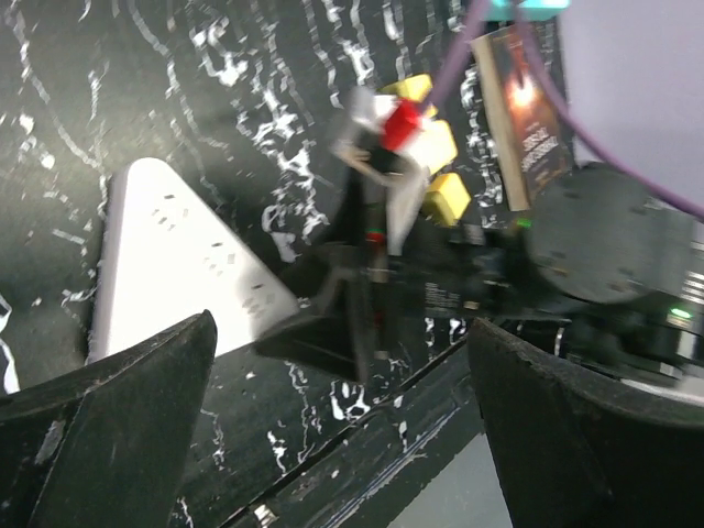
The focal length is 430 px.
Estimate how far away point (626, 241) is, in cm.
17.0
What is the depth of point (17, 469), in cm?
6.0
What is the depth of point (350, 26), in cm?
37.7
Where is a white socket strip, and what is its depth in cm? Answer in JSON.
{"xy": [174, 264], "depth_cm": 25.8}
